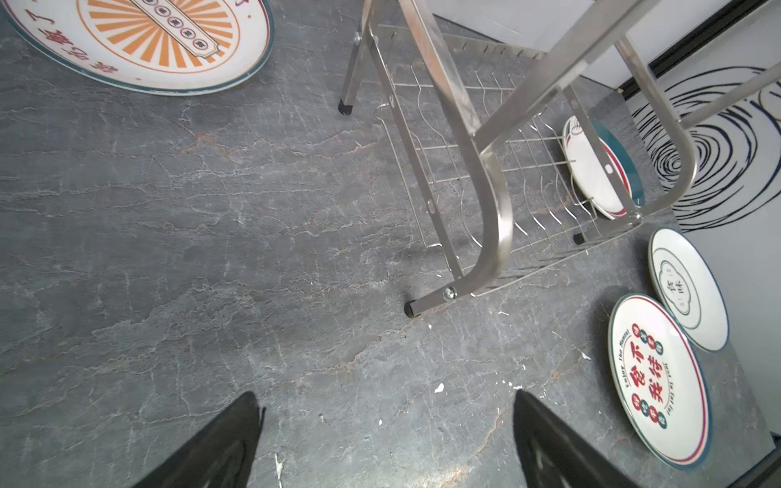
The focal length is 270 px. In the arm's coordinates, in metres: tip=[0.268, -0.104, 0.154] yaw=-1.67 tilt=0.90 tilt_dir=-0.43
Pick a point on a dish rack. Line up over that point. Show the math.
Dish rack: at (484, 153)
Going straight down, the gripper lands at: (316, 380)
Error right in the image ~ 0.058 m
Error up in the image ~ 0.114 m
Image right, in the arm's axes = (cos(yaw), sin(yaw)) = (cos(-1.67), sin(-1.67)) = (-0.099, -0.995)
Image up, in the arm's axes = (-sin(yaw), cos(yaw)) = (0.995, -0.099)
Move = error right * image right + error up * image up = 0.058 * (-0.099, -0.995) + 0.114 * (0.995, -0.099) = (0.108, -0.069) m
Target = tip + move = (0.268, -0.104) + (0.108, -0.069) = (0.376, -0.173) m
Length of the move = sqrt(0.108**2 + (-0.069)**2) = 0.128 m
Lined up already (within 0.02 m)? 0.128 >= 0.02, so no
